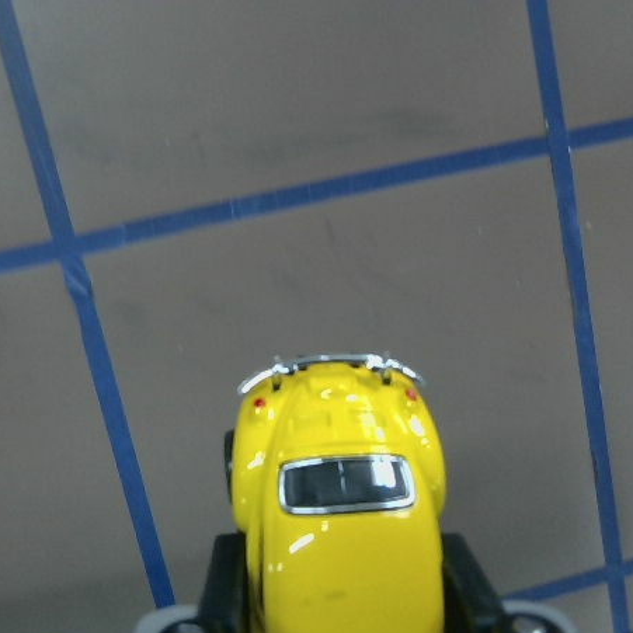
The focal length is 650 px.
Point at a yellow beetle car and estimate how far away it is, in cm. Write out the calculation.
Pixel: (336, 459)
Edges: (233, 513), (438, 513)
Size in pixels = 438 - 233 = 205 px
True size ≈ 4.4 cm
Depth = focal length * true size / size in pixels = 650 * 4.4 / 205 = 14.0 cm
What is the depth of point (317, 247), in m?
0.311
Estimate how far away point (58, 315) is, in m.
0.301
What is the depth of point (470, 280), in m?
0.322
